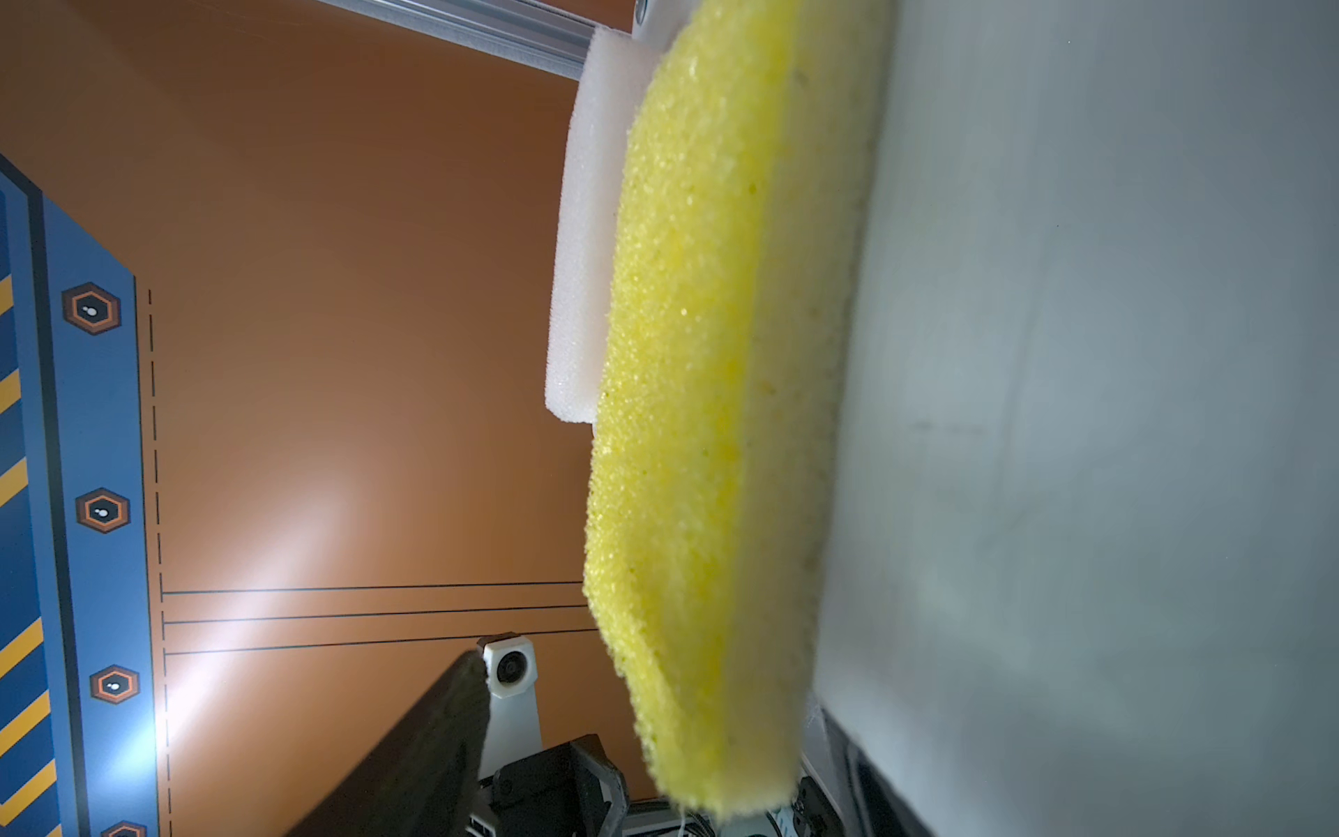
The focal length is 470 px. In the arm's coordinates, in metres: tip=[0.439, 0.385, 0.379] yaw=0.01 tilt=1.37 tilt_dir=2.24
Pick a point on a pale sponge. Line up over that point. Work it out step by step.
Pale sponge: pixel (621, 62)
Spot straight below the gripper: (706, 671)
Offset right in the picture: about 0.015 m, after correcting for the viewing angle (in raw pixels, the point is left of the landing spot)
Offset up in the picture: about 0.151 m
Picture right, in the arm's axes = (cos(yaw), sin(yaw)) = (cos(0.01), sin(0.01)) = (1.000, 0.010)
Picture up, in the arm's axes = (-sin(yaw), cos(yaw)) = (-0.010, 1.000)
Move = offset right * picture right + offset up * picture up = 0.015 * (1.000, 0.010) + 0.151 * (-0.010, 1.000) = (0.013, 0.151) m
New position = tip + move = (0.439, 0.385) + (0.013, 0.151) = (0.452, 0.536) m
Length of the move = sqrt(0.013^2 + 0.151^2) = 0.152 m
Lined up before moving (within 0.02 m)? 0.152 >= 0.02, so no
